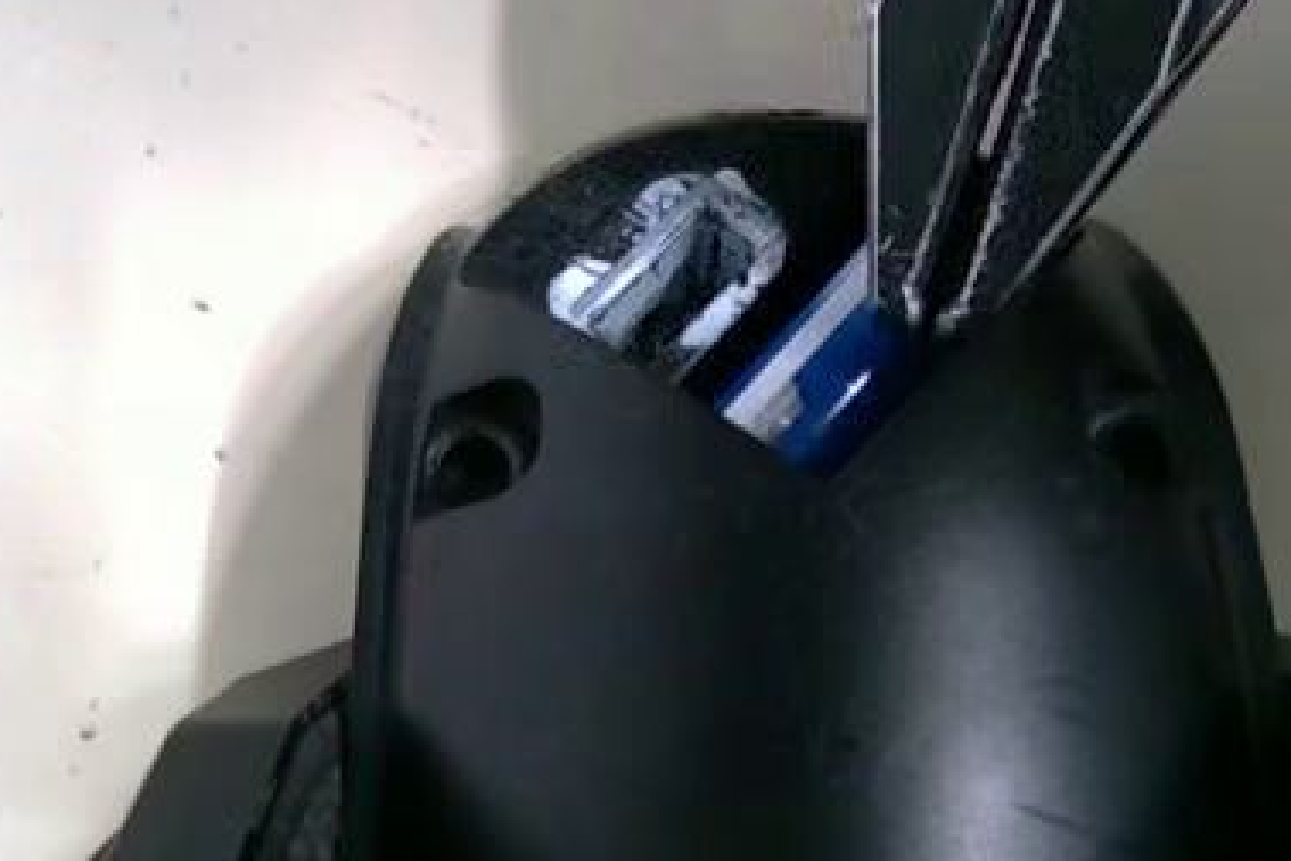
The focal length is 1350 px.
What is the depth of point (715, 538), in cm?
8.1
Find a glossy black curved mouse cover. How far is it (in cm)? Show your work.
Position in the image: (807, 821)
Endpoints: (350, 736), (1272, 736)
Span in pixels = 1272 - 350 = 922 px
True span ≈ 5.5 cm
Depth = focal length * true span / span in pixels = 1350 * 5.5 / 922 = 8.1 cm
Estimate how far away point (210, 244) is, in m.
0.118
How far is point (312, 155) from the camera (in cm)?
12.1
